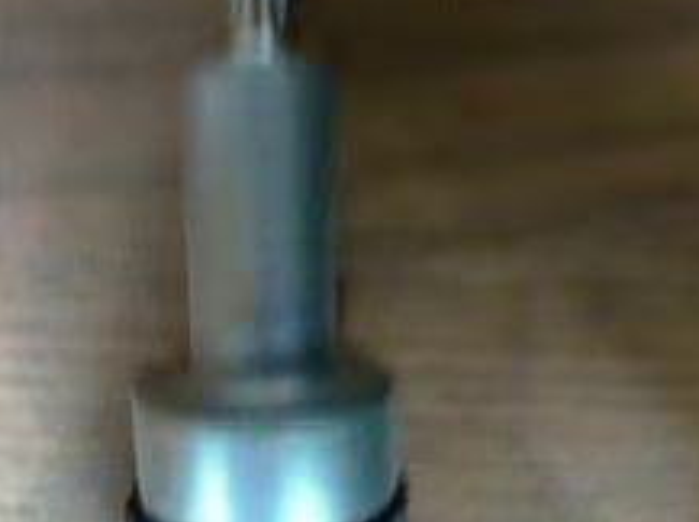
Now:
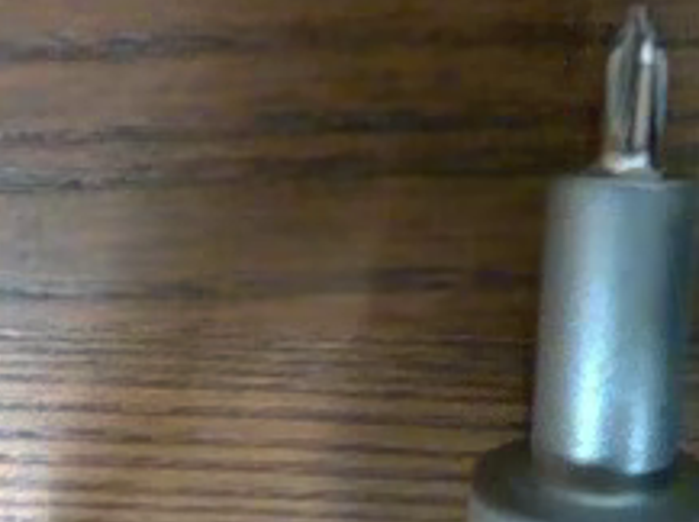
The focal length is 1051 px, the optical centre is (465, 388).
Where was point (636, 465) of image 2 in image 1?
[283, 355]
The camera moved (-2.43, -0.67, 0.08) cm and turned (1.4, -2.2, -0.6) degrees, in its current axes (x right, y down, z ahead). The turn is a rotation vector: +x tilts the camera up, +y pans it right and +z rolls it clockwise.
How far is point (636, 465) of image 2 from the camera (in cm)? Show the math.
In image 1: (283, 355)
Lens distortion: small
Without the rotation = (283, 355) rotated by (-1.4, 2.2, 0.6) degrees = (325, 379)
Disparity in x = 325 − 636 = -311 px
Pixels from centre = 325 − 465 = -140 px
Depth = (focal length × move right − pixels from centre × move ahead) ÷ disparity = (1051 × (-2.43) − (-140) × 0.08) ÷ (-311) = (-2553.93 − (-11.2)) ÷ (-311) = -2542.73 ÷ (-311) = 8.2 cm
